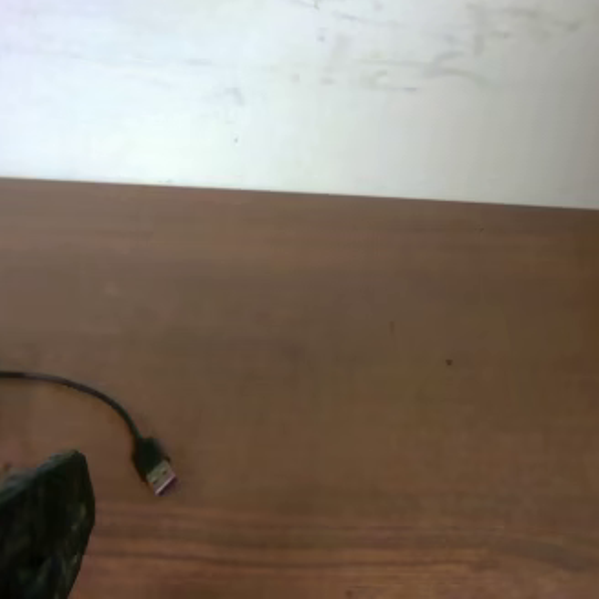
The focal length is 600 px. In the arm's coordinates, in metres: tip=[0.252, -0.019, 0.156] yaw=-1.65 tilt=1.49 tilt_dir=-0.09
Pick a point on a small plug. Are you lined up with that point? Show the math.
Small plug: pixel (154, 464)
Going straight down, the gripper lands: below the picture
Error right in the picture ≈ -0.104 m
Error up in the picture ≈ 0.144 m
Picture right, in the arm's axes = (cos(yaw), sin(yaw)) = (cos(-1.65), sin(-1.65)) = (-0.079, -0.997)
Picture up, in the arm's axes = (-sin(yaw), cos(yaw)) = (0.997, -0.079)
Move = error right × picture right + error up × picture up = -0.104 × (-0.079, -0.997) + 0.144 × (0.997, -0.079) = (0.152, 0.092) m
Target = tip + move = (0.252, -0.019) + (0.152, 0.092) = (0.404, 0.073) m
Distance to move = √(0.152² + 0.092²) = 0.178 m
Lined up (within 0.02 m)? 0.178 ≥ 0.02, so no
